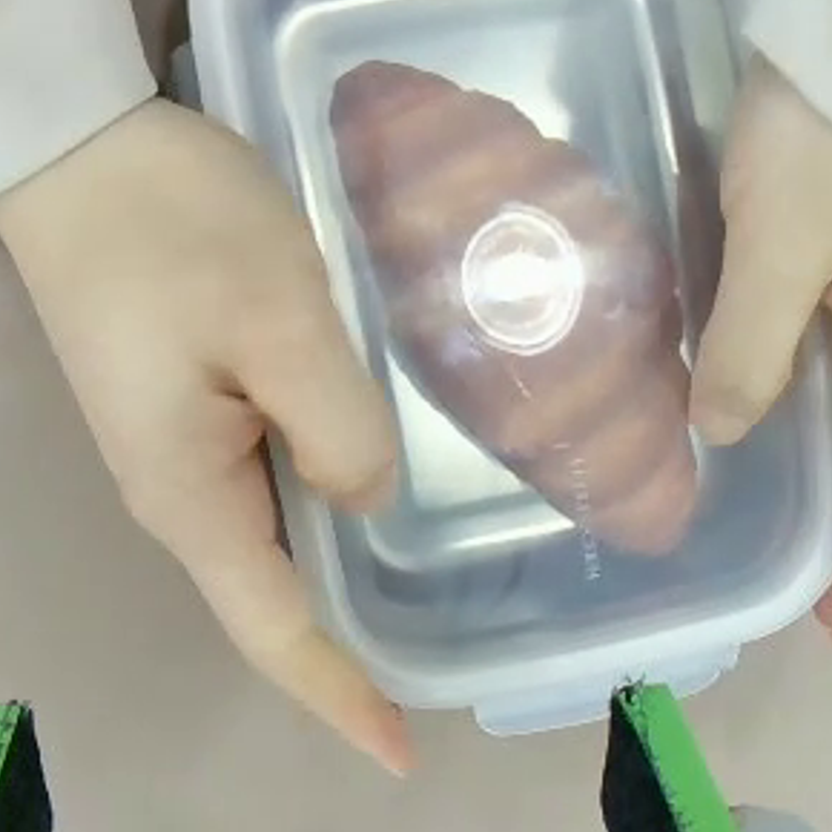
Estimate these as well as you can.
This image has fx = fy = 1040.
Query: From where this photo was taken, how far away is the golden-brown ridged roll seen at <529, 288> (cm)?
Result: 24.3
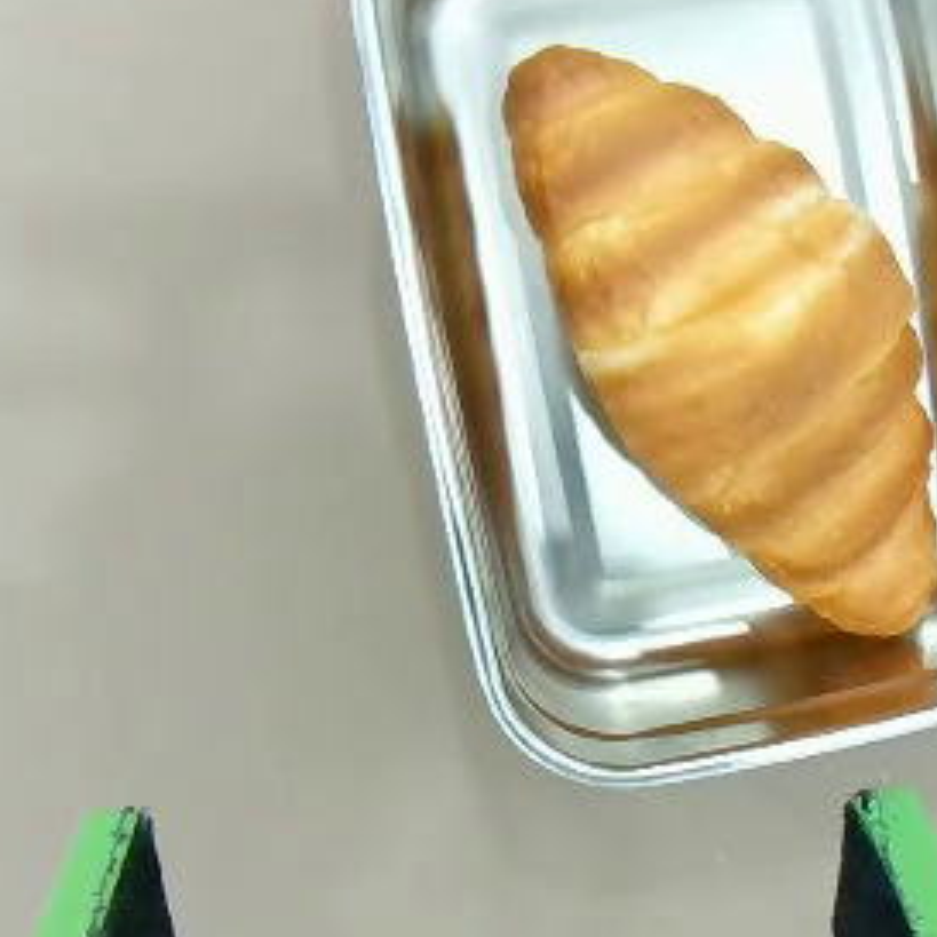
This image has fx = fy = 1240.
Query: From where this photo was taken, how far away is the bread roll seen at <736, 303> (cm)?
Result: 25.0
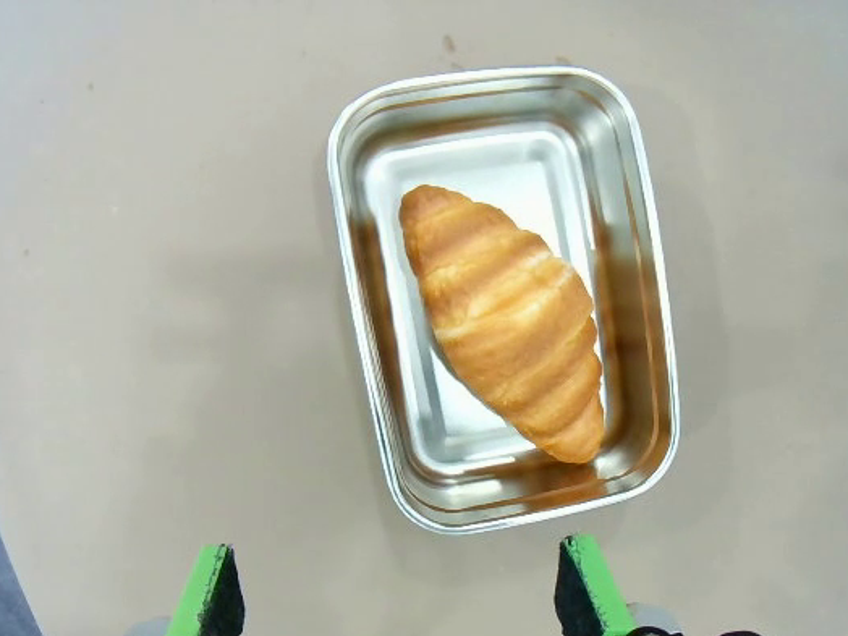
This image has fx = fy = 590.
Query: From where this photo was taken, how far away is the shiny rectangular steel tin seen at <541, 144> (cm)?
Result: 26.8
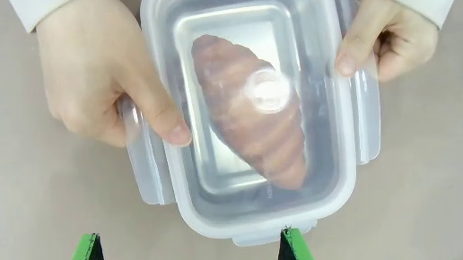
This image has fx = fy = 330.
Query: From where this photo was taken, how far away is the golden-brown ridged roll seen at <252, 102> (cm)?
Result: 24.7
